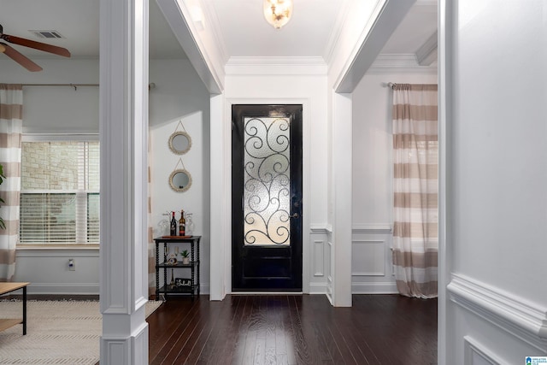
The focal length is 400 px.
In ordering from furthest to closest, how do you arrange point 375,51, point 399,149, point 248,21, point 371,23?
point 399,149
point 248,21
point 375,51
point 371,23

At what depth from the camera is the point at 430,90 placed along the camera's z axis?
4855 millimetres

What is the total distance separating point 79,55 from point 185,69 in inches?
51.5

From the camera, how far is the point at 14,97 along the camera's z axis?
16.1ft

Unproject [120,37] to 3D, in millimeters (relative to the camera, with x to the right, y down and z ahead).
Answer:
(-617, -585, 1611)

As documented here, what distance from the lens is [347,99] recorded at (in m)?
4.48

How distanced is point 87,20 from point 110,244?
129 inches

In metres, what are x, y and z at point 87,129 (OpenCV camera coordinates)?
(-2.34, -0.67, 5.04)

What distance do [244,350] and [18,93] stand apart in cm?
418

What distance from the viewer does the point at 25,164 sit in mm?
5055

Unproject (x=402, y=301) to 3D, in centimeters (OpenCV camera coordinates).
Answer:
(149, 136, 460)

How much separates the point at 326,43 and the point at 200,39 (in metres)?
1.69

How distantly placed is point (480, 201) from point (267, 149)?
12.5 ft

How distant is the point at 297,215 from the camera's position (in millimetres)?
4961

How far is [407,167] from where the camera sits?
4.79 m

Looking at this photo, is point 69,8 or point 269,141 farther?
point 269,141

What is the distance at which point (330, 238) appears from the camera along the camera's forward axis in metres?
4.72

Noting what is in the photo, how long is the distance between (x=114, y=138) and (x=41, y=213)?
4204mm

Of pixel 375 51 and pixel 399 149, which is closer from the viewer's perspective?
pixel 375 51

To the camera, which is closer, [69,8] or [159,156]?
[69,8]

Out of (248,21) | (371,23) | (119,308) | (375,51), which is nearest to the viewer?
(119,308)

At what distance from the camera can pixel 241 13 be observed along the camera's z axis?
12.2 ft

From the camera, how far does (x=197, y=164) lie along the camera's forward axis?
506cm
